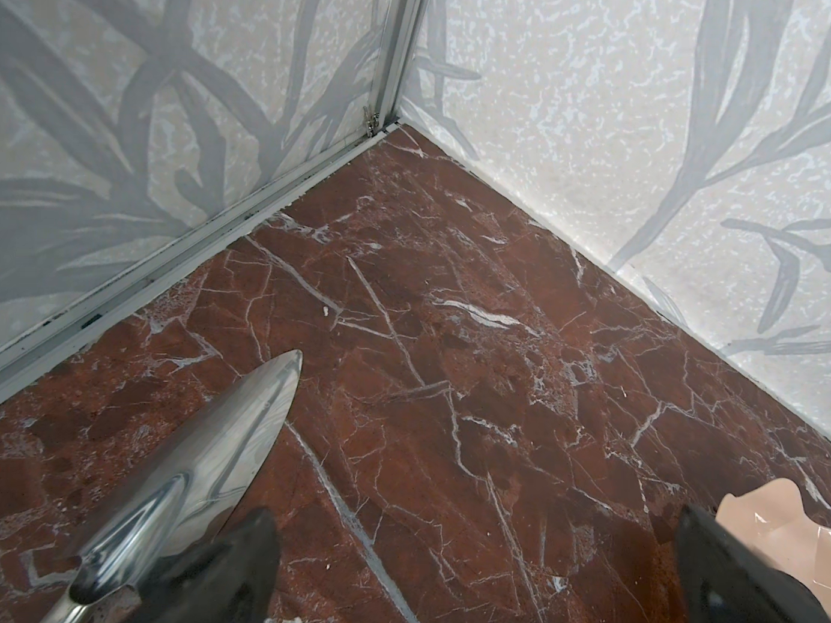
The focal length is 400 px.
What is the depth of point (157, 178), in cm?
32.9
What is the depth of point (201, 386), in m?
0.286
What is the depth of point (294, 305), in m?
0.346
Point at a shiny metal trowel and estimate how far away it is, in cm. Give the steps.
Location: (174, 502)
Endpoints: (128, 479), (192, 544)
Apparent span = √((192 - 128)² + (544 - 479)²) = 91 px
Real span ≈ 5.1 cm
Depth = focal length · real span / apparent span = 400 · 5.1 / 91 = 22.4 cm
